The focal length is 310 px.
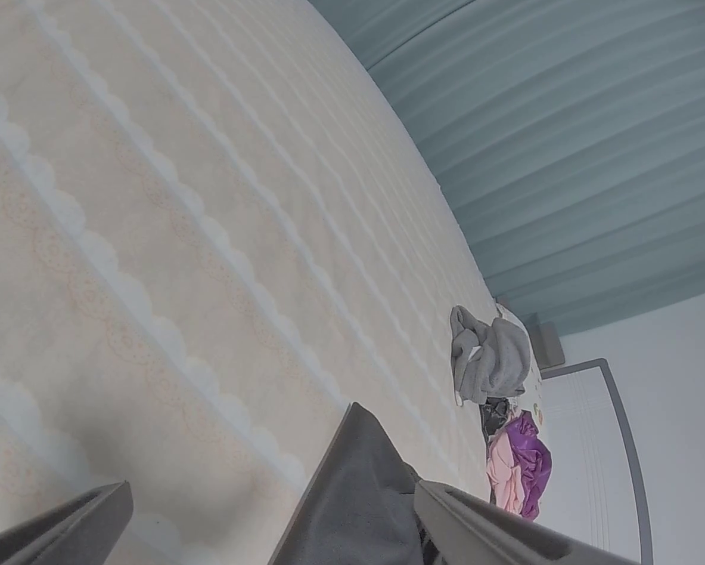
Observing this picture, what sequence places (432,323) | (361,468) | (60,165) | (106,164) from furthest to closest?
(432,323), (361,468), (106,164), (60,165)

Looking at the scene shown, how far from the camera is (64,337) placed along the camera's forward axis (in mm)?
94

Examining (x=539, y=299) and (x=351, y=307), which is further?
(x=539, y=299)

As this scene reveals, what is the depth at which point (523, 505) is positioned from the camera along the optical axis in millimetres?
570

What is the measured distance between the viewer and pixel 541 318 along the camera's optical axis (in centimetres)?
175.4

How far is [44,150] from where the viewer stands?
0.111 meters

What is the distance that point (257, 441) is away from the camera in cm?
16.0

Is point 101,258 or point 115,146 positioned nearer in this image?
point 101,258

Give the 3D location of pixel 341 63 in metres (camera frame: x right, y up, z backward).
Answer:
(-0.003, 0.614, -0.803)

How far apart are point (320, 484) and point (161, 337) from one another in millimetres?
138

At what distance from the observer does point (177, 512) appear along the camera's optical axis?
103mm

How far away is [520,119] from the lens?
1319 mm

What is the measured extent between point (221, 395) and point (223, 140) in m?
0.209

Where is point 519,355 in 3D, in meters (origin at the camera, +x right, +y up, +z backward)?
(0.335, -0.130, -0.585)

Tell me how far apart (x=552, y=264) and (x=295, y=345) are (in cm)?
174.8

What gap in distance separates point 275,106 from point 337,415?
0.344 meters

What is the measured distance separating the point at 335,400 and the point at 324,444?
0.125 ft

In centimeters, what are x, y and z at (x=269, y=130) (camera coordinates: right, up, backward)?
(-8.0, 16.2, -30.9)

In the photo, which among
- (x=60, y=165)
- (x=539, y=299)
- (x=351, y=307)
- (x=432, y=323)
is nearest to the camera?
(x=60, y=165)

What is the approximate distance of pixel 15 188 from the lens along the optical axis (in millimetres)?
93

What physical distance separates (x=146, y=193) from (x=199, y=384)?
4.74 inches

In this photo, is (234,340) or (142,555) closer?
(142,555)

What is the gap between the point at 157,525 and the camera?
0.092 metres
